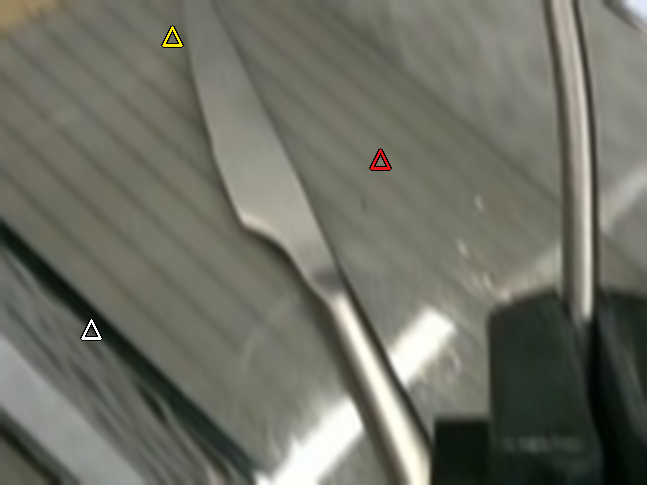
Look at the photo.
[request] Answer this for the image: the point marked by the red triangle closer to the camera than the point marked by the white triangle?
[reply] nope
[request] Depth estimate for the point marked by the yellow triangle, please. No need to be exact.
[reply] 0.32 metres
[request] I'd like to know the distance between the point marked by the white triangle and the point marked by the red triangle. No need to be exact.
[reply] 0.14 metres
